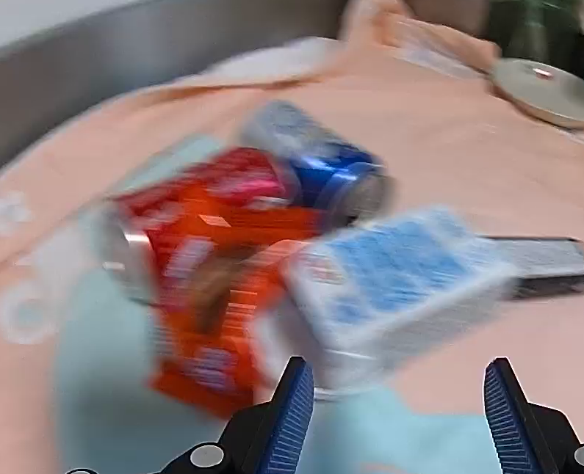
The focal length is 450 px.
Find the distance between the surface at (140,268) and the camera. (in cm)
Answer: 22.8cm
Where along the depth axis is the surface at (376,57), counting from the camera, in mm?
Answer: 601mm
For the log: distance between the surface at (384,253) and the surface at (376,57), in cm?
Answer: 46.8cm
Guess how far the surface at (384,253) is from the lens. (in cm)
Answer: 21.9cm
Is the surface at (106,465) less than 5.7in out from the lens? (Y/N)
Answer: N
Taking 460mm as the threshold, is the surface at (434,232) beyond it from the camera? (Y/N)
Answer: N
